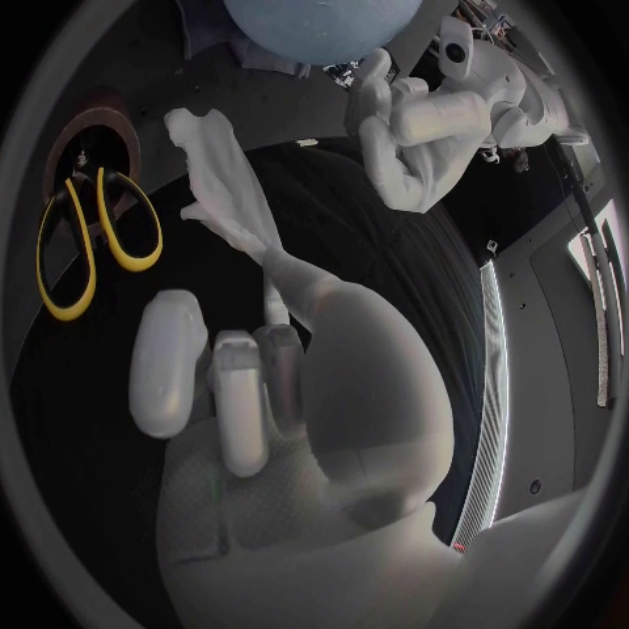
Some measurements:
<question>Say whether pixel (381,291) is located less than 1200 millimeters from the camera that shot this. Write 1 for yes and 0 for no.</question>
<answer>1</answer>
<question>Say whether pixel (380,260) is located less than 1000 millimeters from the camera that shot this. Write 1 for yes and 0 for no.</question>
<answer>1</answer>
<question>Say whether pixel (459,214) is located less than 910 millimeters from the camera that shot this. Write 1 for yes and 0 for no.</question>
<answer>0</answer>
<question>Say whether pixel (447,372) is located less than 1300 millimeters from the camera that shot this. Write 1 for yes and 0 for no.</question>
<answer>1</answer>
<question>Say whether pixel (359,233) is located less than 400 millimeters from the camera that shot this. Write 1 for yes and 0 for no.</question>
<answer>0</answer>
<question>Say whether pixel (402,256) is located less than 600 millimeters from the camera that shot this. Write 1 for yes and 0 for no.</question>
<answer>0</answer>
